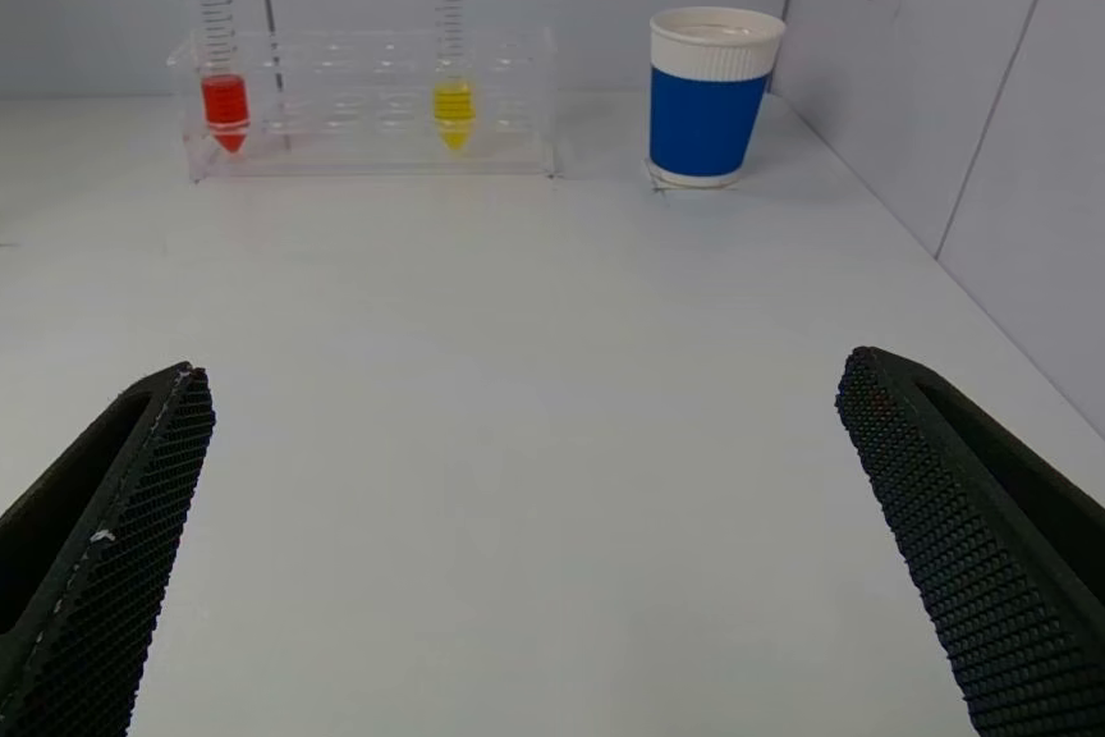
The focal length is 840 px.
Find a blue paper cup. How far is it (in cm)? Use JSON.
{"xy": [714, 45], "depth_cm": 45.5}
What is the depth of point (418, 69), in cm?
66.3
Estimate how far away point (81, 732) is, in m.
0.081
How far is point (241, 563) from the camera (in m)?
0.279
